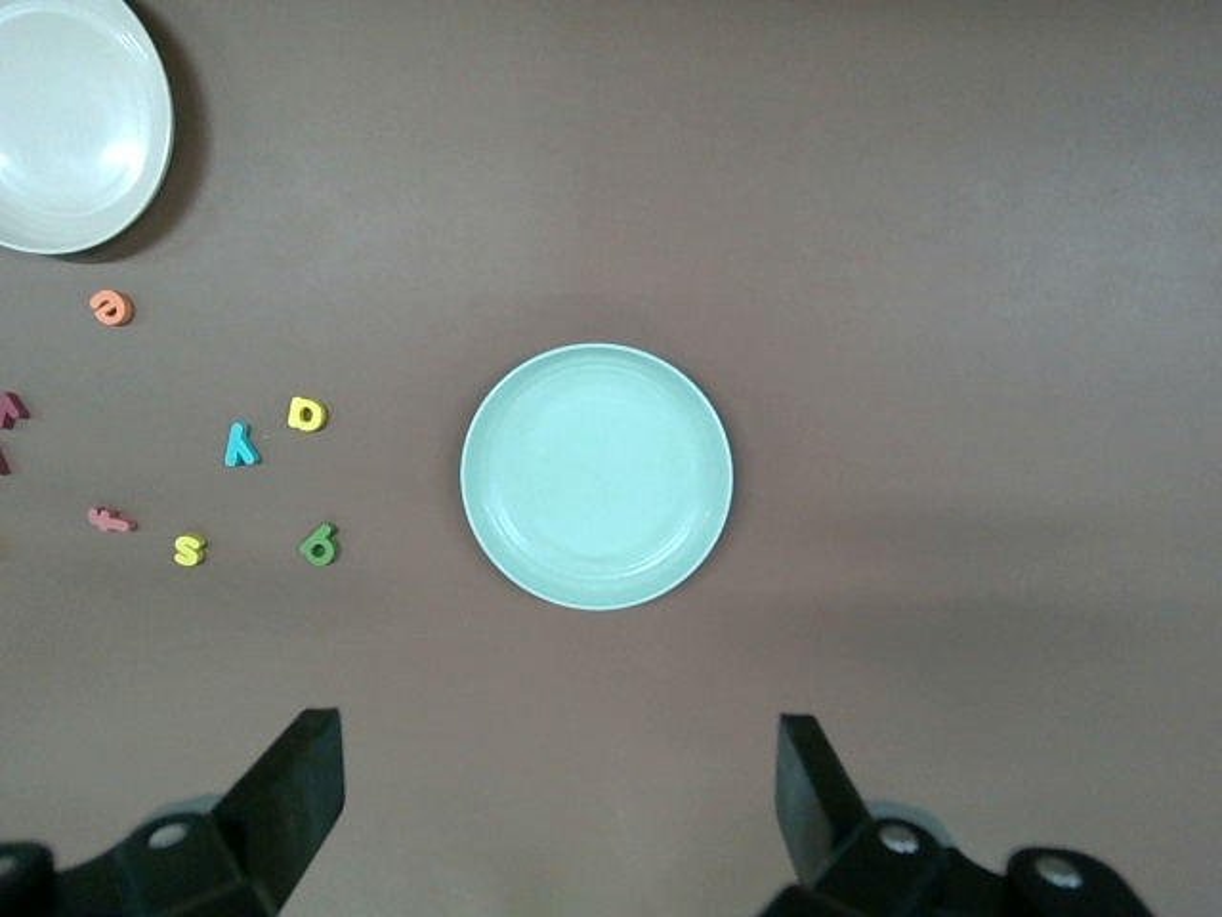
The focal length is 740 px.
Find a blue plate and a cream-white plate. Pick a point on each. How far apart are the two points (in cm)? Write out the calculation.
Blue plate: pixel (596, 453), depth ≈ 55.8 cm
Cream-white plate: pixel (86, 109), depth ≈ 53.3 cm
Gap in the image plane ≈ 44.7 cm
Depth gap = 55.8 - 53.3 = 2.5 cm
Distance = √(gap in the image plane² + depth gap²) = √(44.7² + 2.5²) = 44.8 cm
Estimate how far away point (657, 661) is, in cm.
58.9
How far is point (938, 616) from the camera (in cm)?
57.2
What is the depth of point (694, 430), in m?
0.546
